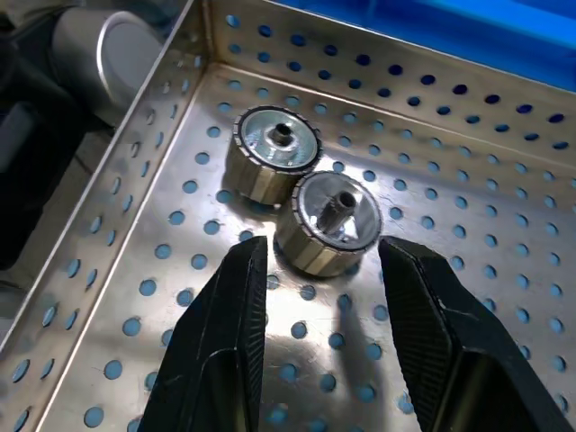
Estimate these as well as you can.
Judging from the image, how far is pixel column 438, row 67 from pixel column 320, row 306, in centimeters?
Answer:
10.5 cm.
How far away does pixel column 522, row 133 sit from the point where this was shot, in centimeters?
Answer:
16.1 cm.
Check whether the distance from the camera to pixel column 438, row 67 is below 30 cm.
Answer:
Yes.
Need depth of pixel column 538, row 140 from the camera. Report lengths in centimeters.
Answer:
16.2 cm.
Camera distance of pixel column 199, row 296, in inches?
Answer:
2.9 in.
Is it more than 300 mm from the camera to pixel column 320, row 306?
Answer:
No.
